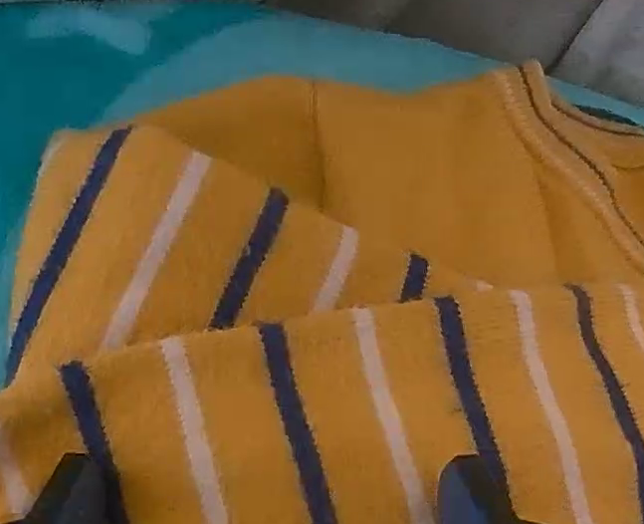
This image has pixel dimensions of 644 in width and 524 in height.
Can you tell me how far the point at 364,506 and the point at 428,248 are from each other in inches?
2.93

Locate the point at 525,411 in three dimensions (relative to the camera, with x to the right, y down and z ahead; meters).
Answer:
(0.048, 0.035, 0.137)

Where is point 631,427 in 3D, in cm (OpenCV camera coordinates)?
(8.2, 4.2, 14.3)

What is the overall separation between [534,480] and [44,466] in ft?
0.344

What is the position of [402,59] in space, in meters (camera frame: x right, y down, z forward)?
(0.034, -0.083, 0.241)

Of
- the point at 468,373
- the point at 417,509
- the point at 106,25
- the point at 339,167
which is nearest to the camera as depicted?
the point at 417,509

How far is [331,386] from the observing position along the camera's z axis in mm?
127

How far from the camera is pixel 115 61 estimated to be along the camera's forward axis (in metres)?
0.195

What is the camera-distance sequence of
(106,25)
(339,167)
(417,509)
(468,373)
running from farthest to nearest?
(106,25)
(339,167)
(468,373)
(417,509)

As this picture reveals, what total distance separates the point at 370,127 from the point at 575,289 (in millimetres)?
76

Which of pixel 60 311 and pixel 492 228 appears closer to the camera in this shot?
pixel 60 311

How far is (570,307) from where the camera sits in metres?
0.161

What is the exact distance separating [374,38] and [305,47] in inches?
1.38

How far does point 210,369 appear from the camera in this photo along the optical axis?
0.395 feet

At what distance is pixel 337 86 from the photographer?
185 mm

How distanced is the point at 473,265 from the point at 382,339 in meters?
0.045

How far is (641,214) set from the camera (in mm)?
214

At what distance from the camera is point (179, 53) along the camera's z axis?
0.205 metres

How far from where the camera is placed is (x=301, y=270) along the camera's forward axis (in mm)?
142

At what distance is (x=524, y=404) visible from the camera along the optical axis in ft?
0.453

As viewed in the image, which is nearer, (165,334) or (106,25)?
(165,334)

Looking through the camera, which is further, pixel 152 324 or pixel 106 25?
pixel 106 25
